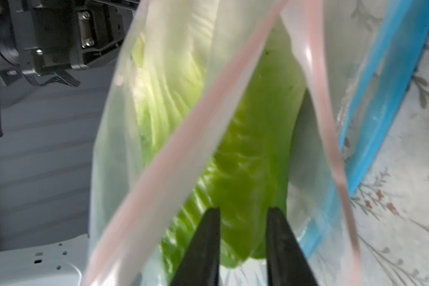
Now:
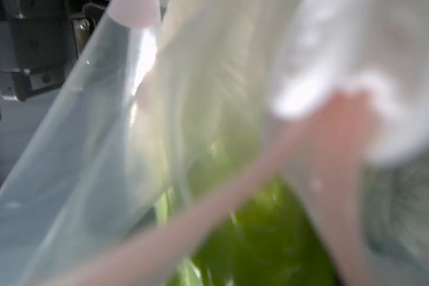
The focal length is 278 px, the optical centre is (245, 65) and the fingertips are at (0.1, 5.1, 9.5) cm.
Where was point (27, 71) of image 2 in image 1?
[41, 52]
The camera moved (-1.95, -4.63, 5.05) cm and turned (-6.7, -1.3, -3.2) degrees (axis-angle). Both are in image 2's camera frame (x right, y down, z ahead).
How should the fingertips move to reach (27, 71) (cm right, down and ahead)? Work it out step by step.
In image 1: (41, 52)
Lens distortion: small
With the camera's turn undone = (41, 52) rotated by (6.7, 1.3, 3.2) degrees = (50, 8)
Disparity in y = 8 - 71 = -63 px
Pixels from centre = 8 - 65 = -57 px
Depth = (focal length · move down - pixels from centre · move ahead) / disparity = (278 · (-4.63) - (-57) · 5.05) / (-63) = (-1287.14 - (-287.85)) / (-63) = -999.29 / (-63) = 15.9 cm
Right of the camera = (x - centre x) · depth / focal length = (27 - 245) · 15.9 / 278 = -12.5 cm
Down from the camera = (y - centre y) · depth / focal length = (71 - 65) · 15.9 / 278 = 0.3 cm
From the fingertips = (right, down, depth) - fingertips = (-12.5, 0.3, 15.9) - (0.1, 5.1, 9.5) = (-12.6, -4.8, 6.4) cm
Between the fingers? no
